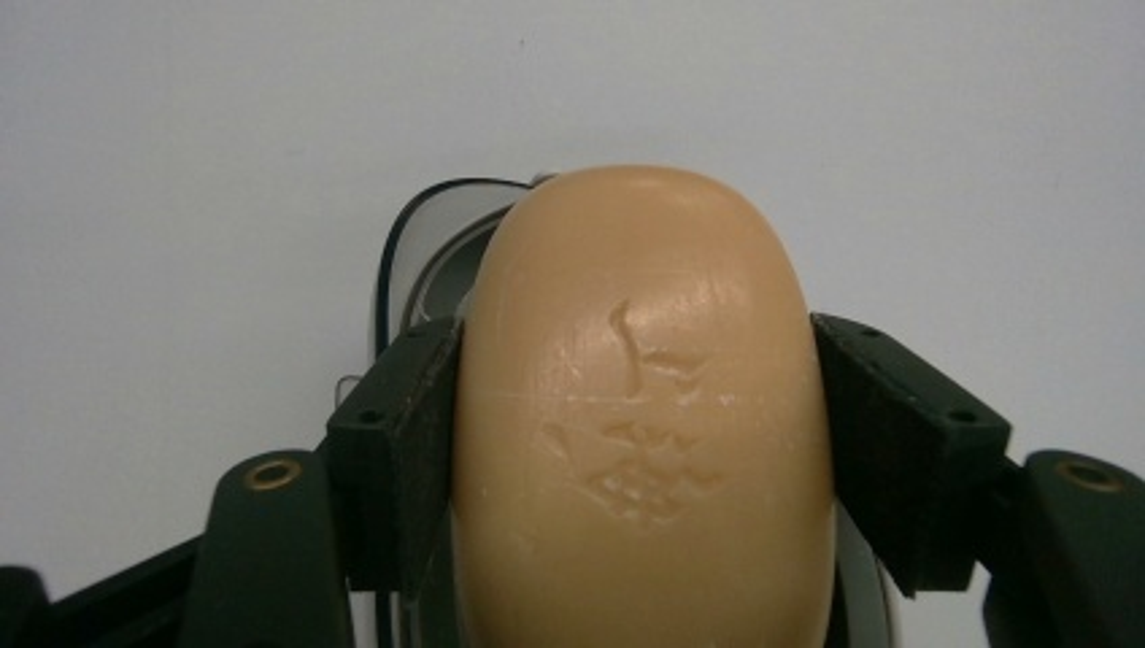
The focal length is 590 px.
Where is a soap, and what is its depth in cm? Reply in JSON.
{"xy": [646, 492], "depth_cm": 7.6}
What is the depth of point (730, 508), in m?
0.077
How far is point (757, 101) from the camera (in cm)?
22.9
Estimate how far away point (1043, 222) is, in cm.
21.0
